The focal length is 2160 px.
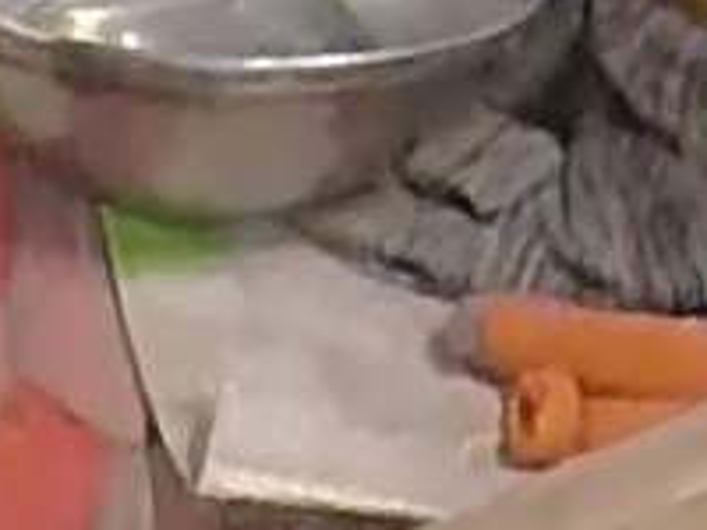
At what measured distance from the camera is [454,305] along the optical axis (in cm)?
48.5

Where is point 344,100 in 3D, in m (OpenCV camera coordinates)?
(-0.002, -0.036, 0.471)

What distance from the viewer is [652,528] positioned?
15.10 inches

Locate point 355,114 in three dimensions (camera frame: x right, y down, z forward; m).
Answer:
(0.000, -0.033, 0.477)

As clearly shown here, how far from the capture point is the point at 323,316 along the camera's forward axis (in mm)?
478

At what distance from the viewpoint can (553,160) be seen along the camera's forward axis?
1.737 feet

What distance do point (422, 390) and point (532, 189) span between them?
73mm

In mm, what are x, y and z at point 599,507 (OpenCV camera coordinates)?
(43, 42, 384)

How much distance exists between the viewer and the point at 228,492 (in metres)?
0.413

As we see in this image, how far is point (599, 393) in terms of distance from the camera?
1.498 feet

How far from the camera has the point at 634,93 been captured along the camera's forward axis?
54.2 cm

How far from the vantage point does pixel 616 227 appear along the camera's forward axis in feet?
1.657

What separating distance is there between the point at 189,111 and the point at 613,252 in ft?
0.338

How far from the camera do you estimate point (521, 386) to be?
46.6cm
